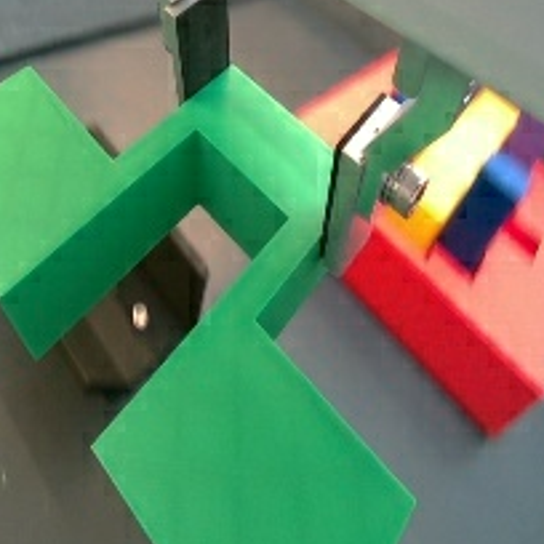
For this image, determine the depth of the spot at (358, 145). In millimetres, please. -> 110 mm
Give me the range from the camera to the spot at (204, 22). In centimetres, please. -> 14.3 cm
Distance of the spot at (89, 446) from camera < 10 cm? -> Nope
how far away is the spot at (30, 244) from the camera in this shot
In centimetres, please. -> 12.0 cm
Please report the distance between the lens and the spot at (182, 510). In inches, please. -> 3.8 in
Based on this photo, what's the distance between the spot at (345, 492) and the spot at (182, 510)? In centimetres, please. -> 3.9 cm
